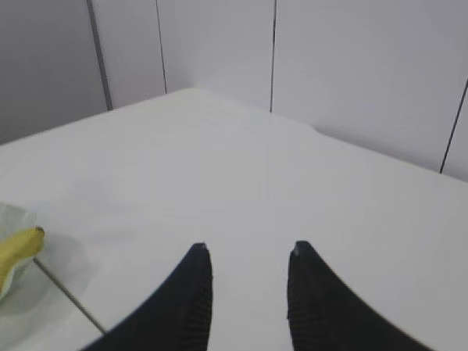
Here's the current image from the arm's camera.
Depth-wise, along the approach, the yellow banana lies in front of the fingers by 26.8 cm.
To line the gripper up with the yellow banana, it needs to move 24.7 cm left.
